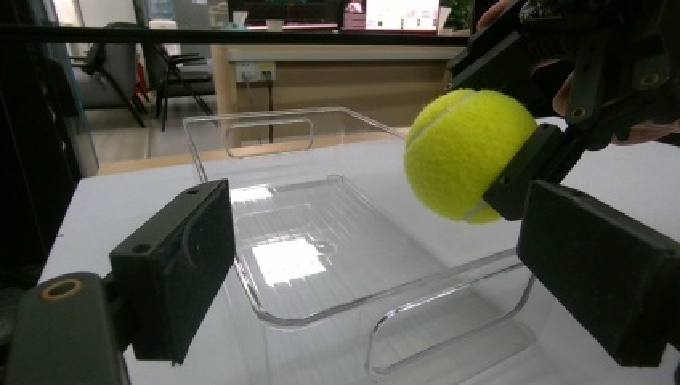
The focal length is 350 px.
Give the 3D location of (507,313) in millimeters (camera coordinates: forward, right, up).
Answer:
(210, 101, -73)

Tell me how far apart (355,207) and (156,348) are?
0.895ft

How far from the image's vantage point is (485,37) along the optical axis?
202 millimetres

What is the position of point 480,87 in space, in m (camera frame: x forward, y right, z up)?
(0.201, 0.081, 0.061)

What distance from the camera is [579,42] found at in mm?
154

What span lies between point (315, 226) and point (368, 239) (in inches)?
1.91

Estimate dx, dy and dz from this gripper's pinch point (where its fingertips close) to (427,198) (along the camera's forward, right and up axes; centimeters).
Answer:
(6.0, 3.4, 0.5)

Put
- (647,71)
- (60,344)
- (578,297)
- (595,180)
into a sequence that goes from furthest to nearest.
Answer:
(595,180)
(647,71)
(578,297)
(60,344)

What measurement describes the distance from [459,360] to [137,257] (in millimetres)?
176

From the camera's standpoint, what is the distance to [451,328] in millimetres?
204

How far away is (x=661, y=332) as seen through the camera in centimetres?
5.9

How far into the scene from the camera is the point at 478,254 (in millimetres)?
276

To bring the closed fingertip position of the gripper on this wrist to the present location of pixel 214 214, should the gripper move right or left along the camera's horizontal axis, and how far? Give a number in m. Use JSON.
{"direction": "left", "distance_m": 0.042}

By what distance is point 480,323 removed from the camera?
0.208 metres

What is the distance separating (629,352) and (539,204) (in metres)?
0.032

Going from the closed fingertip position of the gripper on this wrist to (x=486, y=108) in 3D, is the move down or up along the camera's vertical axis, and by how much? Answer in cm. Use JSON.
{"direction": "up", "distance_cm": 4.5}

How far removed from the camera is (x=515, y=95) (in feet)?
0.671

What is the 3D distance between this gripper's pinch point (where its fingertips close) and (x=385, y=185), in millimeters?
279

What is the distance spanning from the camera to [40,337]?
1.99 inches

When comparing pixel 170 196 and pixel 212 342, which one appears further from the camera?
pixel 170 196

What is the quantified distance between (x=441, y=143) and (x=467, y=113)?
0.056ft

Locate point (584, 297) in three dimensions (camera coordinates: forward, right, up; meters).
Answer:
(0.069, 0.049, -0.021)

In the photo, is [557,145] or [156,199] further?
[156,199]

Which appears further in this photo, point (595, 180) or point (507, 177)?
point (595, 180)

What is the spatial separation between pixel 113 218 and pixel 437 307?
0.940 feet

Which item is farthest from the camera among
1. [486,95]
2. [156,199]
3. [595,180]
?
[595,180]

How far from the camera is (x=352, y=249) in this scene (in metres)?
0.276
